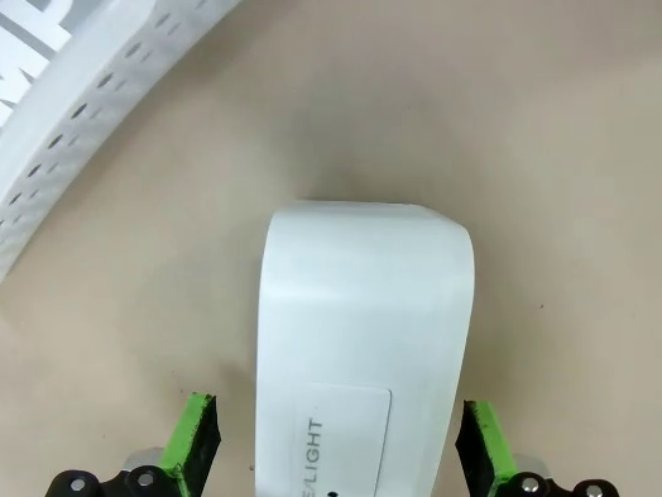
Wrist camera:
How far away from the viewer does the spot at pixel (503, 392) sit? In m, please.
It's about 0.182m away.
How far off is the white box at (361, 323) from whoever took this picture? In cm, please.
Approximately 9.9cm.
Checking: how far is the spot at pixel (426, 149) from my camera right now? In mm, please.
Roughly 163mm.
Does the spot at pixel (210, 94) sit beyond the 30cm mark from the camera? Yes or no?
no
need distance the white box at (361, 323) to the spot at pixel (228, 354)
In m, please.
About 0.095m apart.
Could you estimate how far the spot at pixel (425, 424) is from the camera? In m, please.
The spot at pixel (425, 424) sits about 0.102m away.
